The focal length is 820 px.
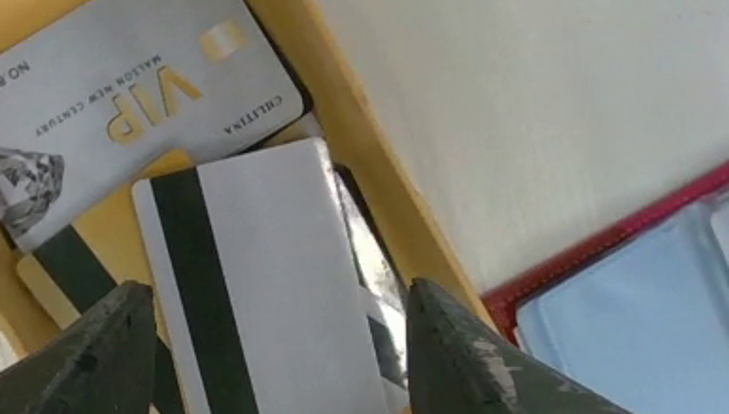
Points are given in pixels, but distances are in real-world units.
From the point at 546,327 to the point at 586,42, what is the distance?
0.09m

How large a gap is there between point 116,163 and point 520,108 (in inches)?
4.82

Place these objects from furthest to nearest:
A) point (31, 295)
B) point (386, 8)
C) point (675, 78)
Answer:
point (675, 78), point (386, 8), point (31, 295)

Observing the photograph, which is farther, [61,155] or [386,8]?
[386,8]

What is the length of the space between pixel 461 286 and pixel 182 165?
3.36 inches

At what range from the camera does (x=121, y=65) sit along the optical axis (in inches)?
8.76

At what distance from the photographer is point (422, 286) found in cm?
13.9

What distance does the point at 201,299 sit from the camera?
0.22 m

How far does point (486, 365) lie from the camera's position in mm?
102

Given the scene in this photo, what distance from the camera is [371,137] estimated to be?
22.4 cm

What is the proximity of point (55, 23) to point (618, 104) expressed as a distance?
0.17m

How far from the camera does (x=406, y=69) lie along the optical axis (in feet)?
0.81

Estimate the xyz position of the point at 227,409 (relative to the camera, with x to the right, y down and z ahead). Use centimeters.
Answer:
(-3.8, 5.6, 22.3)

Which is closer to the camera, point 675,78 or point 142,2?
point 142,2

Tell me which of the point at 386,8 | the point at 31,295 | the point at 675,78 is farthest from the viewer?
the point at 675,78

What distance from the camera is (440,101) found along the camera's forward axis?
0.25 meters

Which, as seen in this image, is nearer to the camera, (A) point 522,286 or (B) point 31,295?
(B) point 31,295

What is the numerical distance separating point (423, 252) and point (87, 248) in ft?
0.31

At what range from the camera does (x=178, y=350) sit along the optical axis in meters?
0.22

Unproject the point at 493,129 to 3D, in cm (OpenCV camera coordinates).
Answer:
(3.9, -2.4, 25.3)

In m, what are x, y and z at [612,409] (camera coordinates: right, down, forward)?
(0.027, 0.022, 0.093)

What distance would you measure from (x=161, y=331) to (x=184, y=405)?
21 millimetres

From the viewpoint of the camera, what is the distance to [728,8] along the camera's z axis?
27.3 cm
